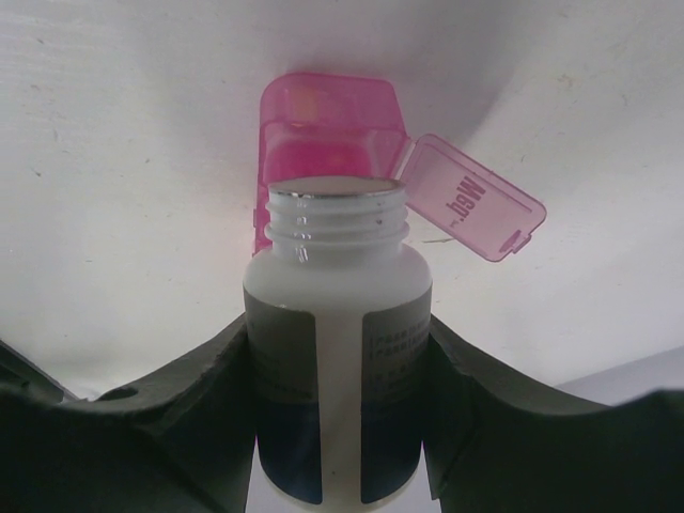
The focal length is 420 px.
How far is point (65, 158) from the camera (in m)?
0.13
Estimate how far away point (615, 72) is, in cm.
12.6
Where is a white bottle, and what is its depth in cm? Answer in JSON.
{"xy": [338, 293], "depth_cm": 9.0}
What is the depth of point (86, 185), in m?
0.14
